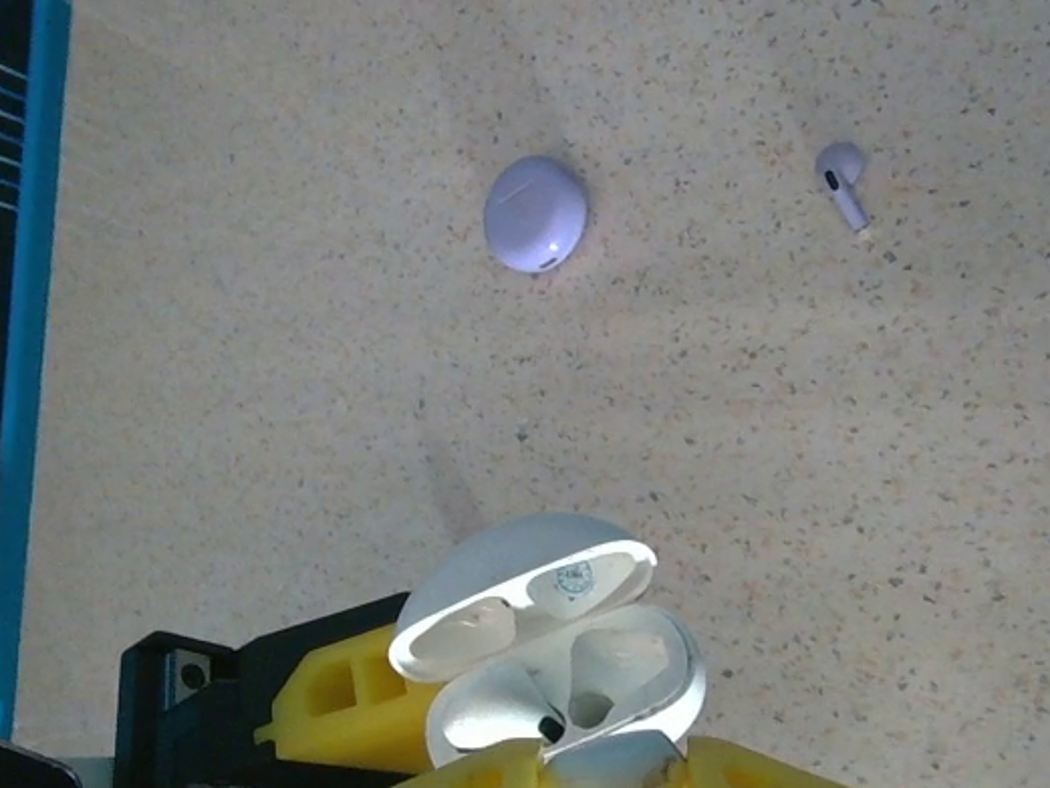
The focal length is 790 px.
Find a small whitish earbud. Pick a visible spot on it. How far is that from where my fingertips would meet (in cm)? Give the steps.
Where the fingertips would meet: at (613, 780), depth ~ 9.3 cm
Small whitish earbud: at (843, 162), depth ~ 27.8 cm
Forward = object depth - fingertip depth = 27.8 - 9.3 = 18.5 cm
Right of the fingertips ~ 8.4 cm
Down from the fingertips ~ -15.0 cm
Distance = sqrt(forward**2 + right**2 + down**2) = sqrt(18.5**2 + 8.4**2 + (-15.0)**2) = 25.3 cm
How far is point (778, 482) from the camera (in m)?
0.292
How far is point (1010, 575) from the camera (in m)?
0.251
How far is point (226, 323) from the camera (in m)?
0.475
